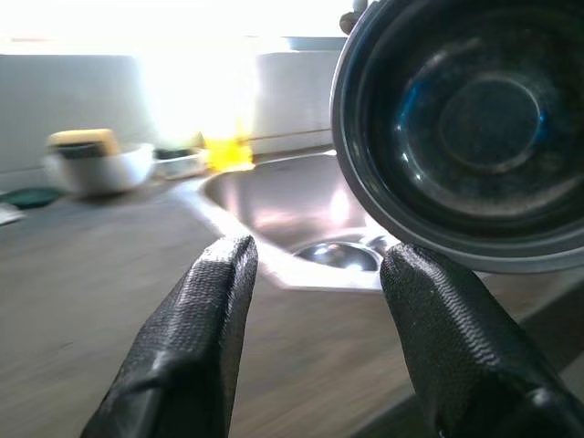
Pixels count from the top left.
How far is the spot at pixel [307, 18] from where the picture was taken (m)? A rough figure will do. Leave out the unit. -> 0.81
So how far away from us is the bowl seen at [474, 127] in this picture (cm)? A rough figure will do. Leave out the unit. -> 21
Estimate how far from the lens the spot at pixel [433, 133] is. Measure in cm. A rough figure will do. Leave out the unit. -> 22
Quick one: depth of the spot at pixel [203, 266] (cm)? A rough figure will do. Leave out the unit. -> 7
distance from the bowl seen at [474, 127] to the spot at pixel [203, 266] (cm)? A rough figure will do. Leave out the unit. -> 19
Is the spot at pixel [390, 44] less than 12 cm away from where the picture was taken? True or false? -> False.
